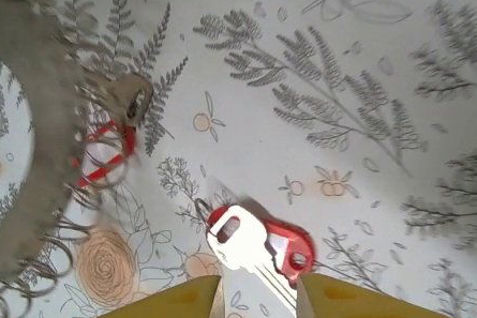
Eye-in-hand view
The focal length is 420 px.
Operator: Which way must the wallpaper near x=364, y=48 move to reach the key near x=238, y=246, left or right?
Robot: Left
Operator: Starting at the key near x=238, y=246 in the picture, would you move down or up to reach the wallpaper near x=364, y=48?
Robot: Up
